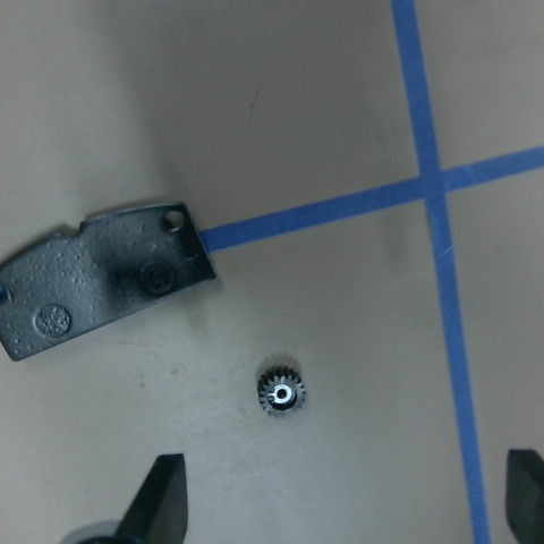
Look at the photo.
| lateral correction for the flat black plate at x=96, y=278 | Left |
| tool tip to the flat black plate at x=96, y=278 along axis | 60 millimeters |
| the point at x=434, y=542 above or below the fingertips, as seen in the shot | Below |
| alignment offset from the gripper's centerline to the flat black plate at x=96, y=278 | 97 millimeters to the left / 50 millimeters up |
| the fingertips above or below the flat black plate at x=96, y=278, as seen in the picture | Below |
